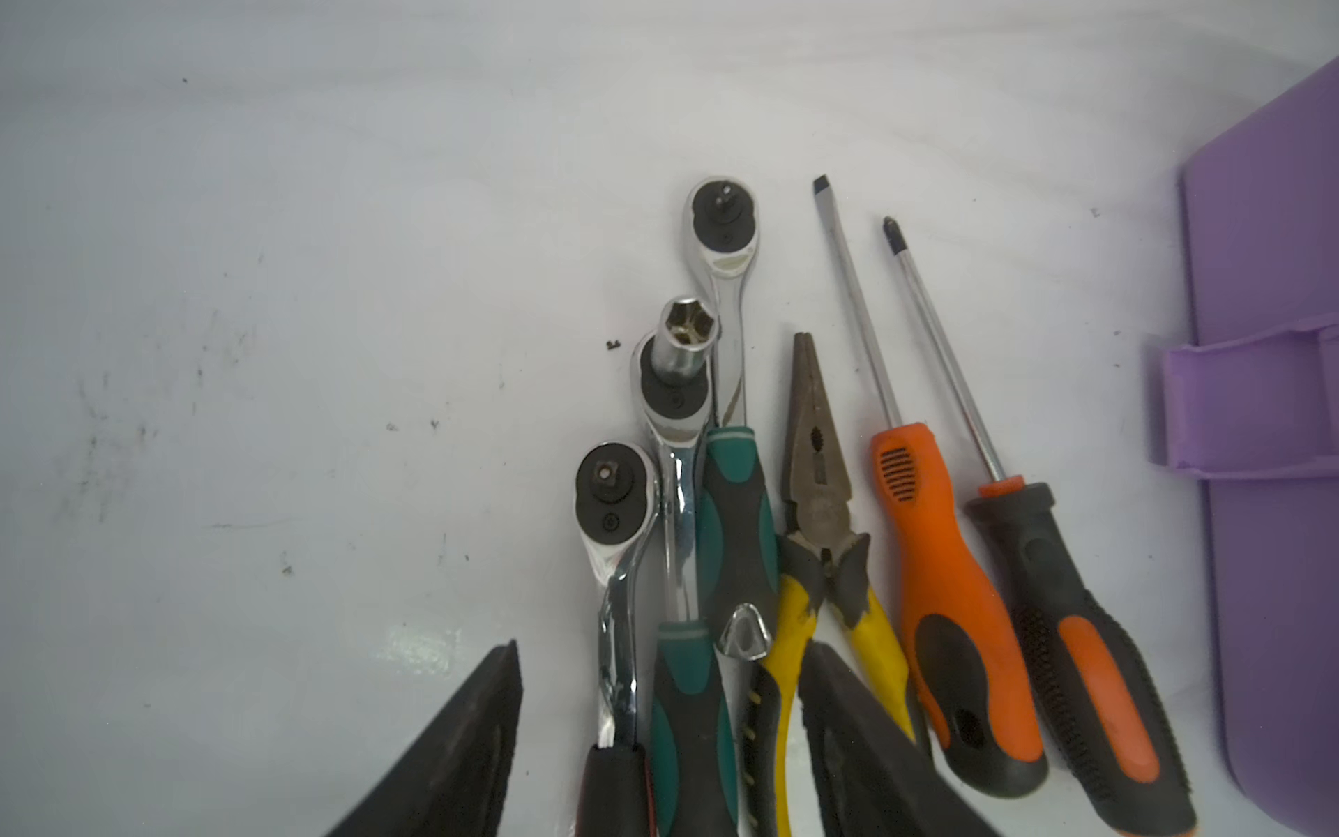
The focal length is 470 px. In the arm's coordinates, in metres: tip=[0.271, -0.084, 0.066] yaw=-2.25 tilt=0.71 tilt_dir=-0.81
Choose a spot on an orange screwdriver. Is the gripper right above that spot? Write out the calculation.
Orange screwdriver: pixel (959, 643)
Where the gripper would land: (638, 623)
Offset right in the picture ≈ 0.091 m
Offset up in the picture ≈ -0.003 m
Picture right, in the arm's axes = (cos(yaw), sin(yaw)) = (cos(-2.25), sin(-2.25)) = (-0.628, -0.778)
Picture up, in the arm's axes = (-sin(yaw), cos(yaw)) = (0.778, -0.628)
Move = offset right · picture right + offset up · picture up = 0.091 · (-0.628, -0.778) + (-0.003) · (0.778, -0.628) = (-0.059, -0.069) m
Goal = tip + move = (0.271, -0.084) + (-0.059, -0.069) = (0.212, -0.153) m
Length of the move = √((-0.059)² + (-0.069)²) = 0.091 m
Lined up (within 0.02 m)? 0.091 ≥ 0.02, so no
